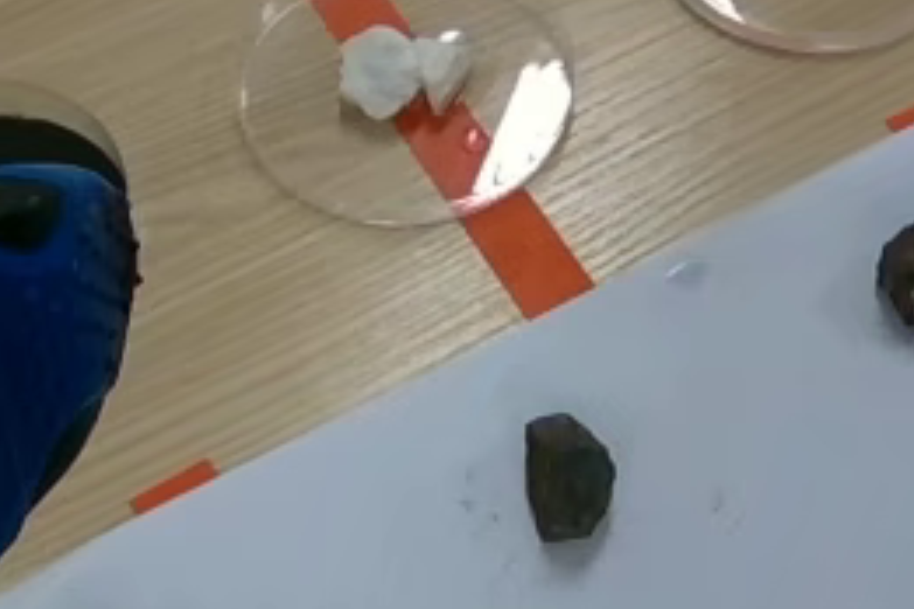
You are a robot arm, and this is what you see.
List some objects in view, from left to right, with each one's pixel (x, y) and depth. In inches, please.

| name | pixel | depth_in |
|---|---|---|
| white chunk | [379, 71] | 14.1 |
| white chunk | [442, 64] | 14.2 |
| dark gray rock | [569, 474] | 11.7 |

